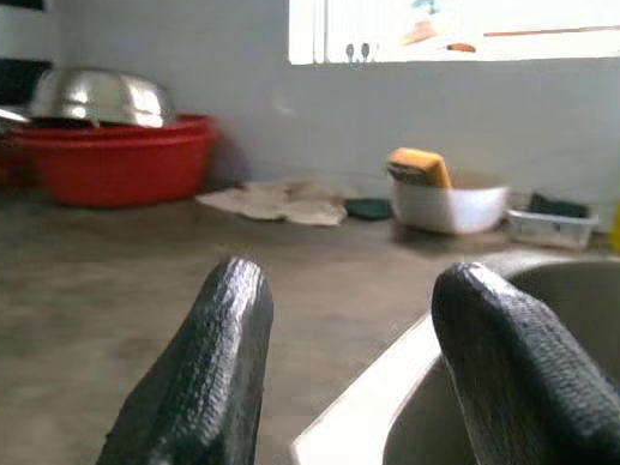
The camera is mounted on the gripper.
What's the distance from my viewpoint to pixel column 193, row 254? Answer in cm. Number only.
50.0
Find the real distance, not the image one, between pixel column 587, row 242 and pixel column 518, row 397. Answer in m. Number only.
0.518
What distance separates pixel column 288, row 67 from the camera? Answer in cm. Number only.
80.5
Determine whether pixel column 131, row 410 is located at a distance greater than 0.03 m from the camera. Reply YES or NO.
YES
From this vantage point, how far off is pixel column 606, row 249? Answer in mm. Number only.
511
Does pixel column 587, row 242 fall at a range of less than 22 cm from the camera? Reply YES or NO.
NO
